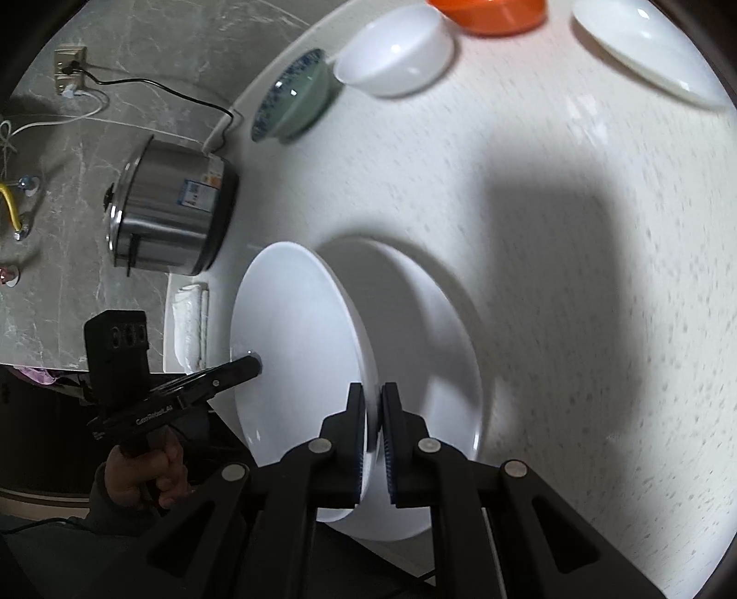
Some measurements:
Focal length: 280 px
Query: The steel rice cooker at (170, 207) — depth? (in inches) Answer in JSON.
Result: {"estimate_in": 12.9}
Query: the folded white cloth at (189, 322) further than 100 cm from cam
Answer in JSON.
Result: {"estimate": false}
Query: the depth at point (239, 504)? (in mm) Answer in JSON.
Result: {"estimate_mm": 54}
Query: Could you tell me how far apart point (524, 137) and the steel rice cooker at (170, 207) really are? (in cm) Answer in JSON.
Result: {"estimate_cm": 45.4}
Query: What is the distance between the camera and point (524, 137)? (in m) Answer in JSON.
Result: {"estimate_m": 0.129}
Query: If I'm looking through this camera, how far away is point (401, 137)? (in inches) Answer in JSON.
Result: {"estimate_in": 7.6}
